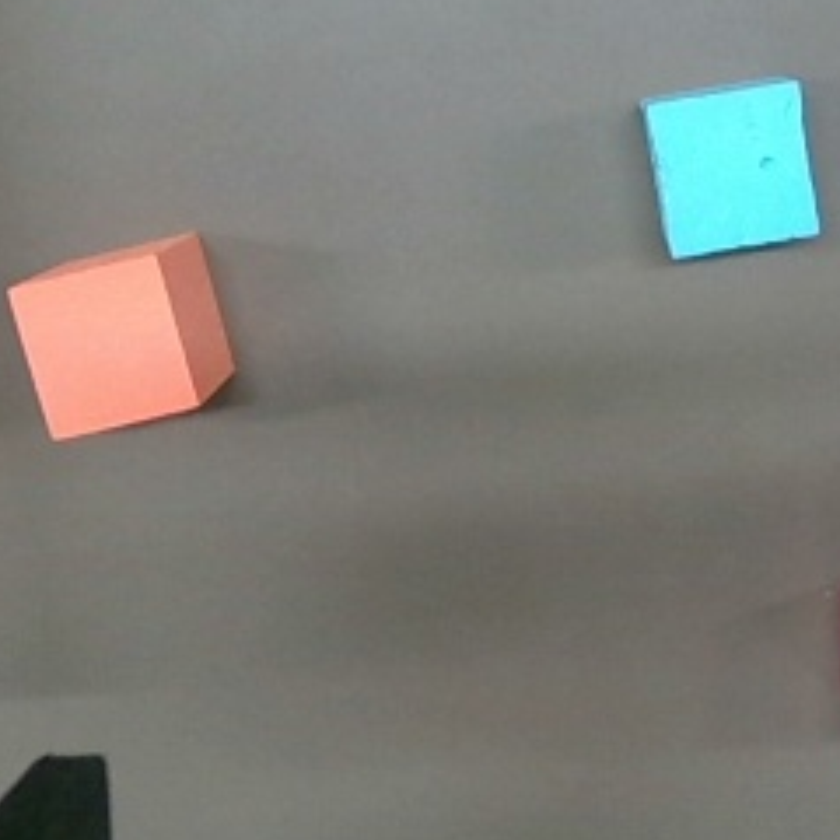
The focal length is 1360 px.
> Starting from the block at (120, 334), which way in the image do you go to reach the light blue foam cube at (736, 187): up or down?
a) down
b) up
b
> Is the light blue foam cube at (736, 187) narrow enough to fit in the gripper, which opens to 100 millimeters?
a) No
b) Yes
b
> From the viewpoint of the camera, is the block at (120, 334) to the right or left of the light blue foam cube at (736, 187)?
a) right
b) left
b
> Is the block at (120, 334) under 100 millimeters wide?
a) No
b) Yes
b
